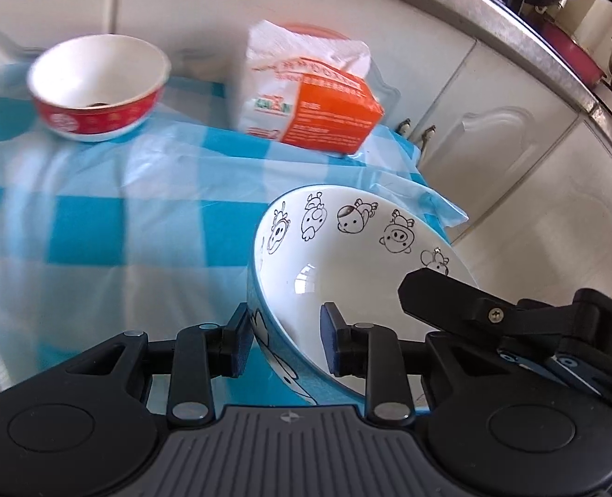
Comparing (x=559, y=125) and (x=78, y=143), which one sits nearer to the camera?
(x=78, y=143)

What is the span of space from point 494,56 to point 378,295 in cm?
41.0

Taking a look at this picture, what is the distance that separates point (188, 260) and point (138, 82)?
0.570ft

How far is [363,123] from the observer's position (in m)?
0.315

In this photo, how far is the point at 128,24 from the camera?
237 mm

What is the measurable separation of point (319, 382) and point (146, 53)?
292 mm

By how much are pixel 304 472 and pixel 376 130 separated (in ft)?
1.294

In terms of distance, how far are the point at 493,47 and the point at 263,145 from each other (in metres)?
0.352

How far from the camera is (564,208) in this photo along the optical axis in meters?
0.588

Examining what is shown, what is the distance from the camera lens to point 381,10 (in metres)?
0.296

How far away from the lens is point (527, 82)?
1.412ft

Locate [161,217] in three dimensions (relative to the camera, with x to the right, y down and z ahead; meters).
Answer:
(-0.097, -0.020, 0.216)

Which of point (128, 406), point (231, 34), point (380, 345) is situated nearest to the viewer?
point (128, 406)

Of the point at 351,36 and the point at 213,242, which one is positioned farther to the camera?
the point at 351,36

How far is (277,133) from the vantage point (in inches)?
11.62

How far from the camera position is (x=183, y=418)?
0.058m

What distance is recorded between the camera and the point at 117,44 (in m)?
0.230

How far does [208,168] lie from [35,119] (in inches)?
6.53

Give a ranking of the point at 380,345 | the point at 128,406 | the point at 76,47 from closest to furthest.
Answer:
the point at 128,406, the point at 380,345, the point at 76,47

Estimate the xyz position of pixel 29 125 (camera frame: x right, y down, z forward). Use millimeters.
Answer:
(-228, -98, 203)

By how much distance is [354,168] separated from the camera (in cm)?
32.3

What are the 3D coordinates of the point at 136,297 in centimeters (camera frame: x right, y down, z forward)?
(-9.7, 2.9, 18.0)

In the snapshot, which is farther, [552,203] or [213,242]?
[552,203]
